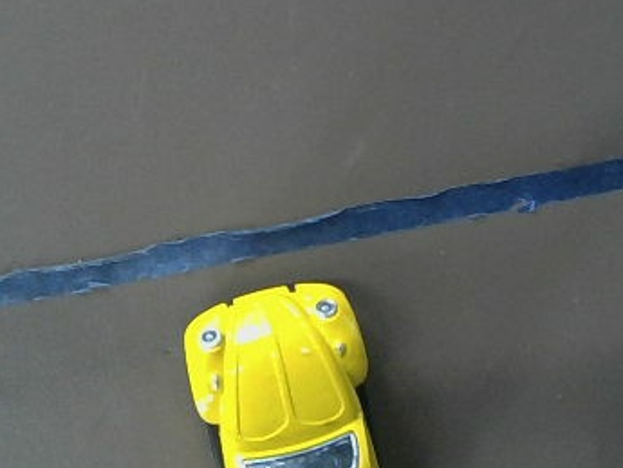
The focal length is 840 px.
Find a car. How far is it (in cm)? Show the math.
Location: (275, 356)
Edge pixels: (216, 447), (365, 418)
Size in pixels = sqrt((365 - 216)**2 + (447 - 418)**2) = 152 px
Actual size ~ 3.9 cm
Depth = focal length * actual size / size in pixels = 840 * 3.9 / 152 = 21.6 cm
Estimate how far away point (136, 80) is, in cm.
22.0
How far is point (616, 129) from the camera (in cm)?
24.0
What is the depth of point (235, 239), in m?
0.23
